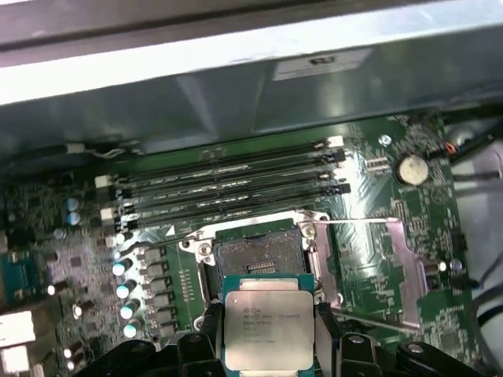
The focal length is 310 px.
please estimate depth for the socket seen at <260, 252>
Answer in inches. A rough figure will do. Roughly 8 inches.
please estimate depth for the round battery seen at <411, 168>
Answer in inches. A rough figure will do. Roughly 8 inches.
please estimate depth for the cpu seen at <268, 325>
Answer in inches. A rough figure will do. Roughly 6 inches.
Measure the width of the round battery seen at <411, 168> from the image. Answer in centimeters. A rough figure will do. Roughly 2 centimeters.
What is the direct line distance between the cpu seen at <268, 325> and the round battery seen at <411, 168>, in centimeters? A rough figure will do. Roughly 14 centimeters.
